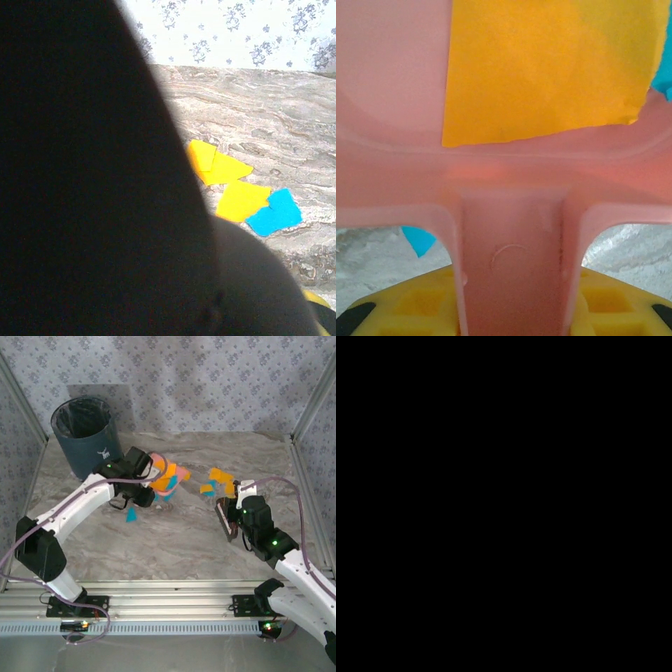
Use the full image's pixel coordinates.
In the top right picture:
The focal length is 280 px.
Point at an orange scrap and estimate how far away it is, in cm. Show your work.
Pixel: (547, 64)
Edges: (447, 73), (655, 73)
Apparent size = 655 - 447 = 208 px
Actual size ≈ 5.9 cm
Distance = focal length × actual size / apparent size = 280 × 5.9 / 208 = 7.9 cm
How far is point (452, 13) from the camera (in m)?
0.07
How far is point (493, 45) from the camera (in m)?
0.08
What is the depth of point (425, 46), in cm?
7.7
